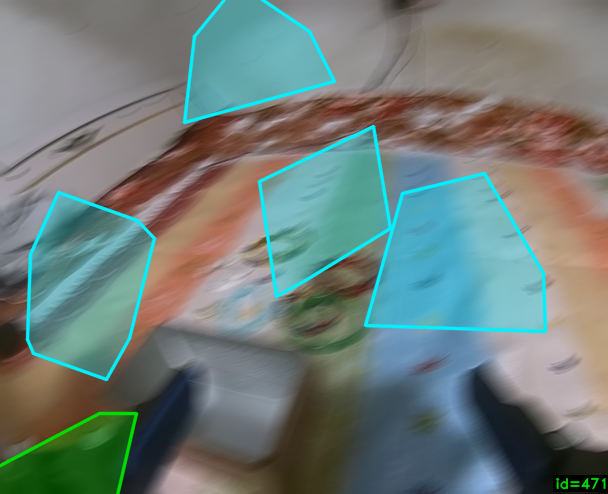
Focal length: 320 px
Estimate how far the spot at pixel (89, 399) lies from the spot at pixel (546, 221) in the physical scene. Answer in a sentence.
From the spot at pixel (546, 221) to the spot at pixel (89, 399) it is 66.6 cm.

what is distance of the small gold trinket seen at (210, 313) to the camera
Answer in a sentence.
The depth of the small gold trinket seen at (210, 313) is 35.7 cm.

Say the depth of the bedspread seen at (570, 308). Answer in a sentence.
From the viewpoint of this photo, the bedspread seen at (570, 308) is 26.3 cm away.

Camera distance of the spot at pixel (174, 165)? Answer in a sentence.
The camera sees the spot at pixel (174, 165) at a depth of 90.5 cm.

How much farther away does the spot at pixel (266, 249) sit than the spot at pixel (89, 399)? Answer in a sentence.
How much farther the spot at pixel (266, 249) is than the spot at pixel (89, 399) from the camera: 19.9 cm.

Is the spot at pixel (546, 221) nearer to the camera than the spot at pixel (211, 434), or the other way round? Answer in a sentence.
The nearer to the camera, of the spot at pixel (211, 434) and the spot at pixel (546, 221), is the spot at pixel (211, 434).

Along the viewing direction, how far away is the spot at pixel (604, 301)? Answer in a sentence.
The spot at pixel (604, 301) is at a depth of 25.5 cm.

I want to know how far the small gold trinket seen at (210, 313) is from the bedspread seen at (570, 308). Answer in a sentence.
The distance from the small gold trinket seen at (210, 313) to the bedspread seen at (570, 308) is 41.5 cm.

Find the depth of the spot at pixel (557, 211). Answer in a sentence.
Seen from the camera, the spot at pixel (557, 211) lies at a depth of 42.7 cm.

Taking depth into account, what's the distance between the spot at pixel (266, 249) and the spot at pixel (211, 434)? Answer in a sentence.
The distance of the spot at pixel (266, 249) from the spot at pixel (211, 434) is about 27.5 cm.

